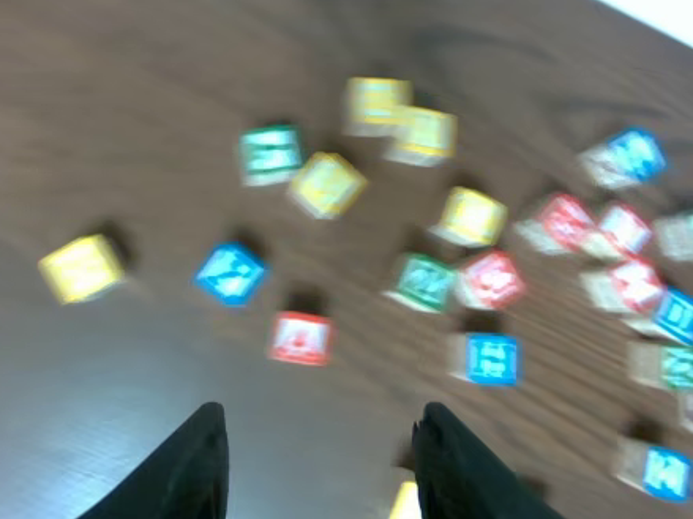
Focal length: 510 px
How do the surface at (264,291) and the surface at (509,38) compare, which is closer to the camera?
the surface at (264,291)
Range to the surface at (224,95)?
35.0 centimetres
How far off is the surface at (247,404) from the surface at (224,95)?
21.1 centimetres
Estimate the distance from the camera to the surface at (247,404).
33.7 centimetres
